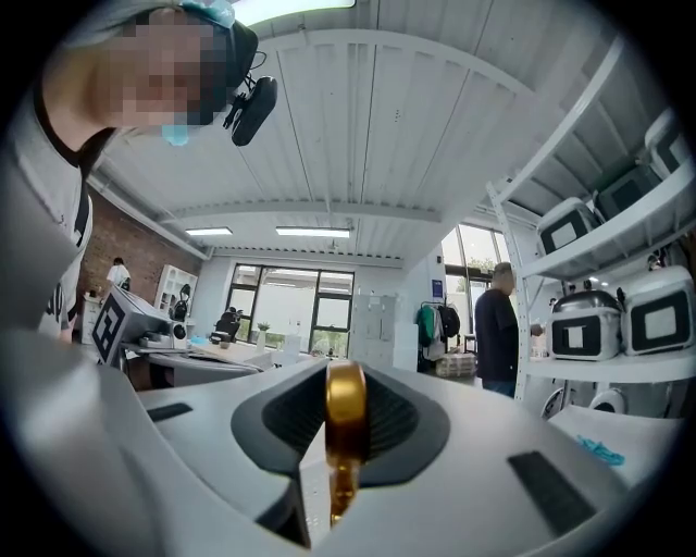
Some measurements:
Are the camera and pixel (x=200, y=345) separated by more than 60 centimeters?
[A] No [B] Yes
B
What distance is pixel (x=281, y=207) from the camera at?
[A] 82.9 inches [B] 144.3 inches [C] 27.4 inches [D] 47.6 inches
A
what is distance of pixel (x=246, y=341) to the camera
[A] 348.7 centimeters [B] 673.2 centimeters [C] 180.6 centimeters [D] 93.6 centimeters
A
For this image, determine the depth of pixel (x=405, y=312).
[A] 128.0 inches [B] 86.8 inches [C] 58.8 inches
A
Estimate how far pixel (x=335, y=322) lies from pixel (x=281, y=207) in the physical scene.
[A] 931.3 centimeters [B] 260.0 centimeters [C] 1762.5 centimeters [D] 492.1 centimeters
B
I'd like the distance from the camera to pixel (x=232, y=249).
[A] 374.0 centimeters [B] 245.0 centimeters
A
